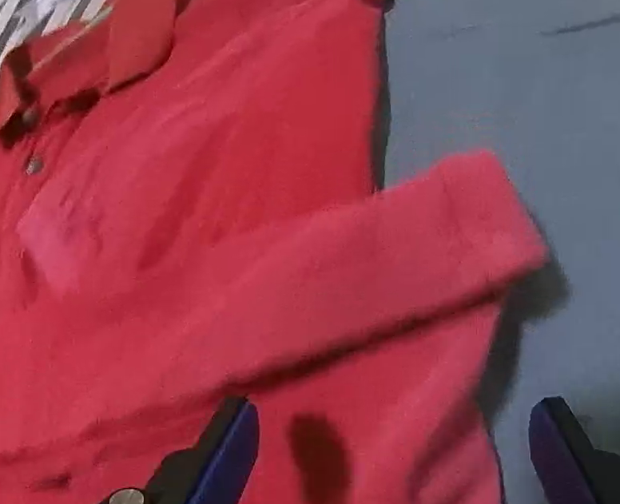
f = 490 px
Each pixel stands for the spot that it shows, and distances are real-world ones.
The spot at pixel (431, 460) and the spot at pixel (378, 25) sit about 175 millimetres from each other.
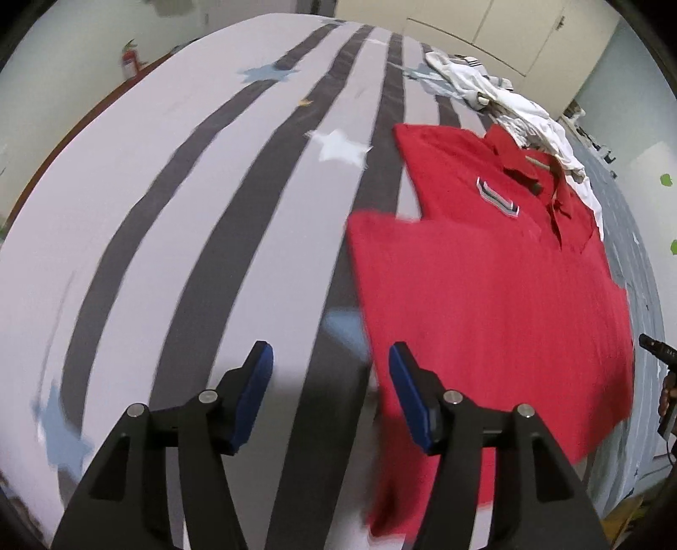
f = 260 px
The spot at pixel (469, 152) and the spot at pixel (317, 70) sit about 269 millimetres from each other.
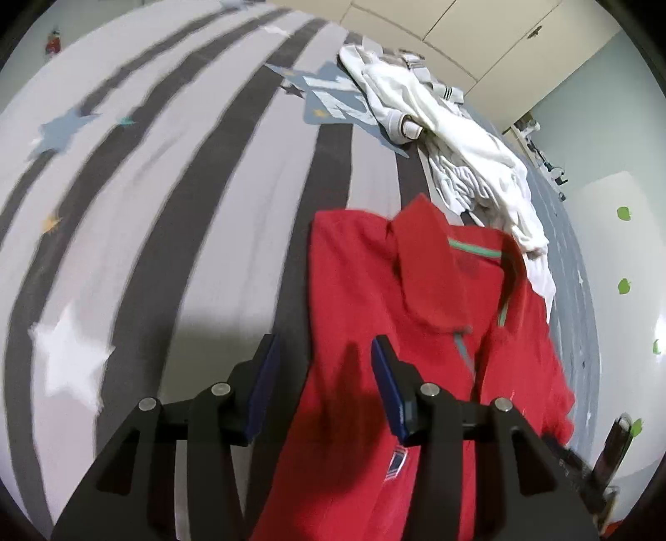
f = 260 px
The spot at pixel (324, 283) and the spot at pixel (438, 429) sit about 121 millimetres from each other.
